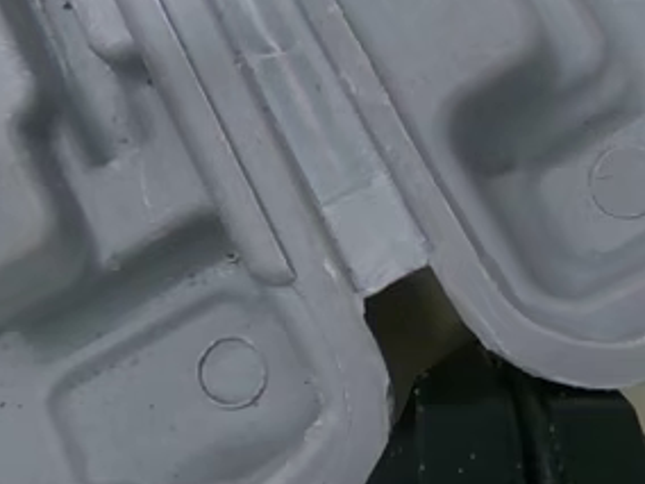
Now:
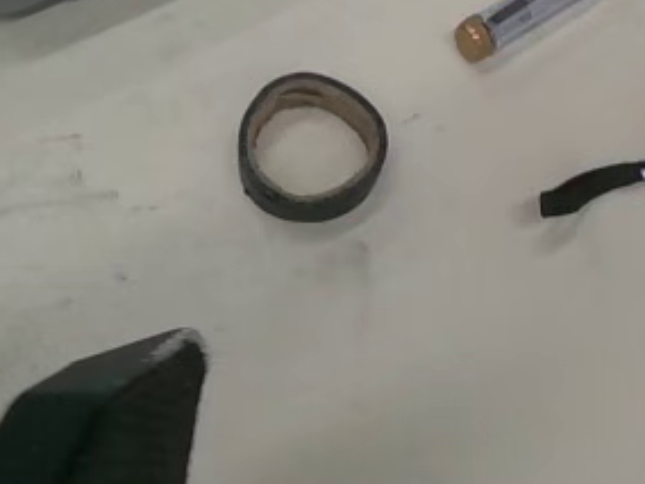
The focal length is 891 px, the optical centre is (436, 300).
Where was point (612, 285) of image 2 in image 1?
out of view
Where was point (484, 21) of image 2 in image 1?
out of view
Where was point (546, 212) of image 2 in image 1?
out of view
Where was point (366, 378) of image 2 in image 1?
out of view
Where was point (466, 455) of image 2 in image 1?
out of view
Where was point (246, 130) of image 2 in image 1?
out of view
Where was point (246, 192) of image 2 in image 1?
out of view
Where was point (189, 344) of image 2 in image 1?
on the gripper
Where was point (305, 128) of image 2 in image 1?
out of view
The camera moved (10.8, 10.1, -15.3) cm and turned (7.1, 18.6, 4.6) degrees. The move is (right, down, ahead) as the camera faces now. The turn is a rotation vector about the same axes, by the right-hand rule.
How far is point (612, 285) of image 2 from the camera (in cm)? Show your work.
Match in image 1: out of view, so can't triangulate
Estimated depth ≈ 27.2 cm
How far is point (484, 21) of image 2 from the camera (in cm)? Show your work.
Match in image 1: out of view, so can't triangulate
Estimated depth ≈ 27.1 cm
